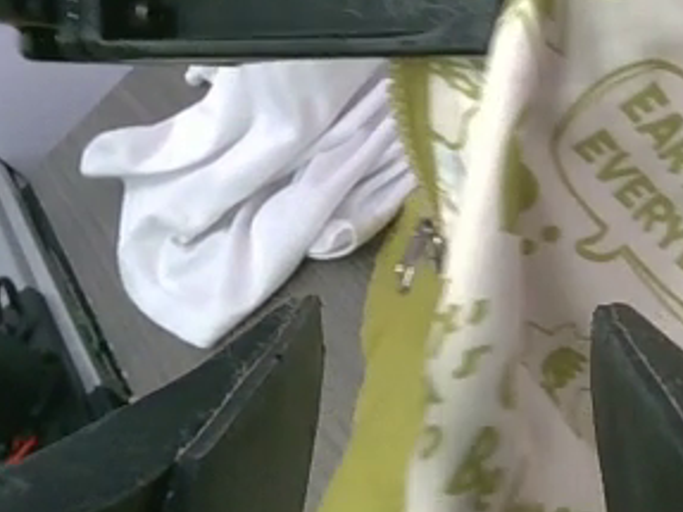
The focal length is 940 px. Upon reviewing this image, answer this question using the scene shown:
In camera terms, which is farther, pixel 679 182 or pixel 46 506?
pixel 679 182

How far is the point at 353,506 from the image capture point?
32.2cm

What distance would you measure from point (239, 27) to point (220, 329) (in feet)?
1.102

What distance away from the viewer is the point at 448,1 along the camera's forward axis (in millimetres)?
167

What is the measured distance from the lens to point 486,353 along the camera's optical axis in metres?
0.158

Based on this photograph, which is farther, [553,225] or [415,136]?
[415,136]

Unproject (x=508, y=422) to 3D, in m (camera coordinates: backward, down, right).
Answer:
(-0.164, 0.029, 0.030)

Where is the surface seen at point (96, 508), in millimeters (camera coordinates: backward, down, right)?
(-72, 18, -18)

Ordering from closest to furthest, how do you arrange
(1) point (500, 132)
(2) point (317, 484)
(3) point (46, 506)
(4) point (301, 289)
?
1. (3) point (46, 506)
2. (1) point (500, 132)
3. (2) point (317, 484)
4. (4) point (301, 289)

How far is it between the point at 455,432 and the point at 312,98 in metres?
0.368

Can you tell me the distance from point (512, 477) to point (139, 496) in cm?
10.5

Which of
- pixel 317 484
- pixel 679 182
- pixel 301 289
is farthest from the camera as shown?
pixel 301 289

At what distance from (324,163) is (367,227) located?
0.051 metres

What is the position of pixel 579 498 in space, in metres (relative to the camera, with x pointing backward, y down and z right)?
(-0.178, 0.047, 0.046)

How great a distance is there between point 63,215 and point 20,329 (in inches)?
4.42

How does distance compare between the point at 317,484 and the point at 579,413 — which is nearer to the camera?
the point at 579,413

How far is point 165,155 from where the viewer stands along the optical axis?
2.032 ft

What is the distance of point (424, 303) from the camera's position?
0.419 metres

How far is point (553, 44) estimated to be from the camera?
0.160m

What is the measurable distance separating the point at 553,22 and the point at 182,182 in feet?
1.504

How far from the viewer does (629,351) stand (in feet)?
0.379

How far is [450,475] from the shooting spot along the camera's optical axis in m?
0.162

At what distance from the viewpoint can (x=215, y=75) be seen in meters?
0.641
